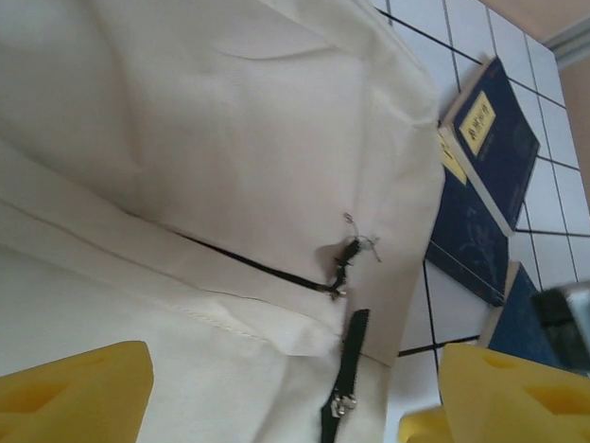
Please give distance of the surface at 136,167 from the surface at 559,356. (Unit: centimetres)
around 23.6 cm

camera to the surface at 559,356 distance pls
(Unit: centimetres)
around 19.8 cm

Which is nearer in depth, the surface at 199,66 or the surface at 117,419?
the surface at 117,419

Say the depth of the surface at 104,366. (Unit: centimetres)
around 7.6 cm

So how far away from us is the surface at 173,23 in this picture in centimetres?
around 18.4 cm

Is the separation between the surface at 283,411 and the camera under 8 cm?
no

